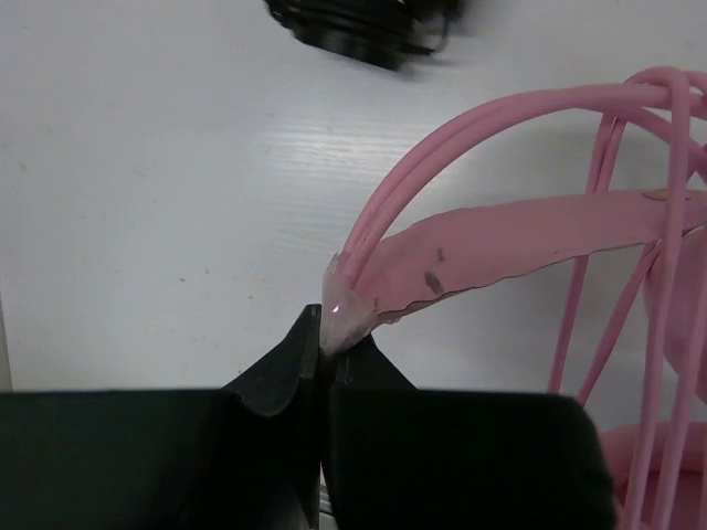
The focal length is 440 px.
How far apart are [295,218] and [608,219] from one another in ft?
0.78

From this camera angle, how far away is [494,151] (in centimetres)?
27.6

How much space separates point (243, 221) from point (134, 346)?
16.9 cm

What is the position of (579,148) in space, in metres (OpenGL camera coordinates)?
(0.137, 0.073, -0.262)

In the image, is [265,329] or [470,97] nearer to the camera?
[470,97]

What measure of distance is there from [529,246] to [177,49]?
0.32 m

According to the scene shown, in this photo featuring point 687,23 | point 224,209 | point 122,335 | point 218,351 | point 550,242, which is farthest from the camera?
point 122,335

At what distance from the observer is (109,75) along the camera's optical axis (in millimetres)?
340

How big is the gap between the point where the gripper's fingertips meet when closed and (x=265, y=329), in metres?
0.21

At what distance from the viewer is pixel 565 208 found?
0.12m

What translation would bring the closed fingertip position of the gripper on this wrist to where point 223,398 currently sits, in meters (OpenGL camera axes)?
(-0.006, 0.004, 0.108)

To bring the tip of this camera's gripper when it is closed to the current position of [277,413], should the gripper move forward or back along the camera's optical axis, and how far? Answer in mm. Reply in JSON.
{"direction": "back", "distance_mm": 92}

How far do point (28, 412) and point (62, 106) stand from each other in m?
0.42

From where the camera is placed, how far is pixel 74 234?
38.5cm

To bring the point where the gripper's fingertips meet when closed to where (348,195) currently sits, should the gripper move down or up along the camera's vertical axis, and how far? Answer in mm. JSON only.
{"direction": "up", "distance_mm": 68}

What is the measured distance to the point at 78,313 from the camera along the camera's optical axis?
0.40 m

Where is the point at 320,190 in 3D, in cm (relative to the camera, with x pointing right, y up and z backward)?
(-2.4, 5.7, -31.3)

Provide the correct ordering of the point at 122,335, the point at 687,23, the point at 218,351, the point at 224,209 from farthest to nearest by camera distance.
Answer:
the point at 122,335 → the point at 218,351 → the point at 224,209 → the point at 687,23

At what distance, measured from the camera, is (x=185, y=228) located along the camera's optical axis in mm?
352

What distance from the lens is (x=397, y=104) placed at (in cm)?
28.6

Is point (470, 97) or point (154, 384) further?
point (154, 384)

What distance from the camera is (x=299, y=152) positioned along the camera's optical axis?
311mm

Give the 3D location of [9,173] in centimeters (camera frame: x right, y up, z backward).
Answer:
(-31.3, 8.7, -39.1)

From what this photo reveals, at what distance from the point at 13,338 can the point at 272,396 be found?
0.49 m

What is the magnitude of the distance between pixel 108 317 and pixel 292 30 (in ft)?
0.99

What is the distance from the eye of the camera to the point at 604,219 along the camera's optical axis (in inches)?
4.44
